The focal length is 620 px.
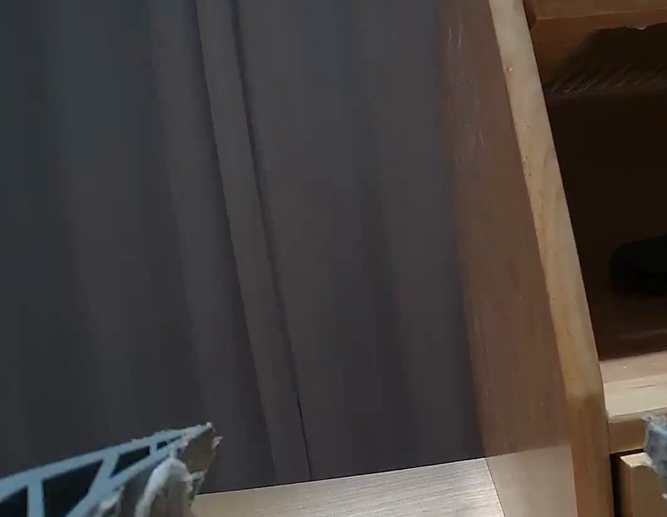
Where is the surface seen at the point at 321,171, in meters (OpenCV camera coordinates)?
(-0.026, -0.148, 1.055)

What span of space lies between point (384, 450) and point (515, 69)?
905 millimetres

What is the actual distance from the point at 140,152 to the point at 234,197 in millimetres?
179

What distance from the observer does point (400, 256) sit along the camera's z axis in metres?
1.040

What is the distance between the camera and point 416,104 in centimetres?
104.8

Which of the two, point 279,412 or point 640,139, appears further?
point 279,412

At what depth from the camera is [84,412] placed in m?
1.081

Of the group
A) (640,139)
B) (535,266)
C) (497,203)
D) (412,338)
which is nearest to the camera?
(535,266)

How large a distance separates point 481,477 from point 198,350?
64.1 cm

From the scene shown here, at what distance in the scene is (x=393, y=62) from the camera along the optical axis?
41.48 inches

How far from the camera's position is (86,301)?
1081mm

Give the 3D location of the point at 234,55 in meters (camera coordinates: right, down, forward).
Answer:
(-0.175, -0.346, 1.066)

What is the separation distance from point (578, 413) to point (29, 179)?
110.0 centimetres

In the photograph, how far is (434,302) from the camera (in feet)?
3.397

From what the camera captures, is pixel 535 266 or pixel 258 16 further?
pixel 258 16

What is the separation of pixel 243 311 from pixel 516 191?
870 mm

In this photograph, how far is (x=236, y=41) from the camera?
1077 millimetres

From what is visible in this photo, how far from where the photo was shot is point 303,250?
3.454ft

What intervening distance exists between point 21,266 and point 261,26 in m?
0.583

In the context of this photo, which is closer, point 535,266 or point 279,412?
point 535,266

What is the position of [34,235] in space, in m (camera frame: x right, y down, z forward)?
(-0.517, -0.040, 1.091)

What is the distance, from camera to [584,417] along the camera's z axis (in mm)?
200

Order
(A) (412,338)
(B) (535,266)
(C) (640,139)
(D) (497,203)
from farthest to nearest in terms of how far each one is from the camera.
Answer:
1. (A) (412,338)
2. (C) (640,139)
3. (D) (497,203)
4. (B) (535,266)
